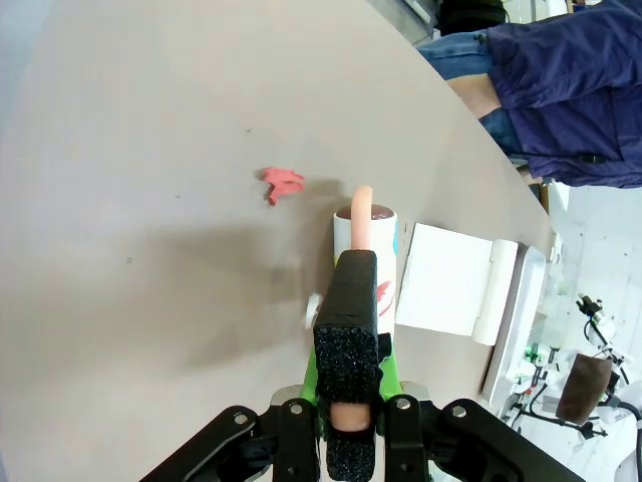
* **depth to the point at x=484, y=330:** 34 cm.
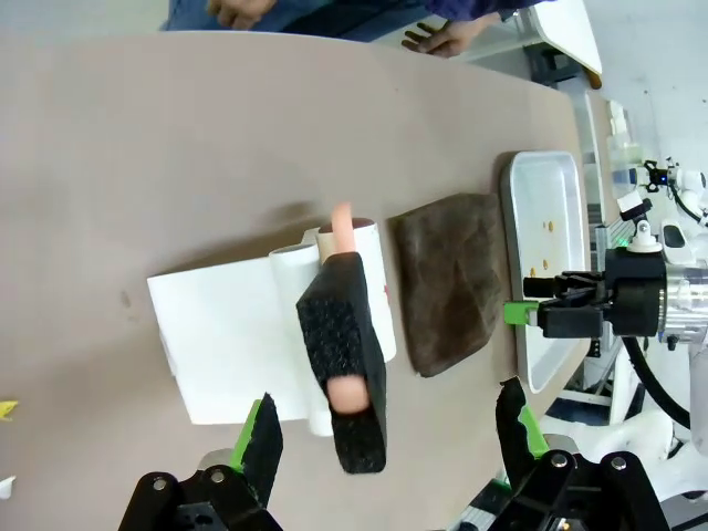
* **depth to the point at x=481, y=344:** 42 cm.
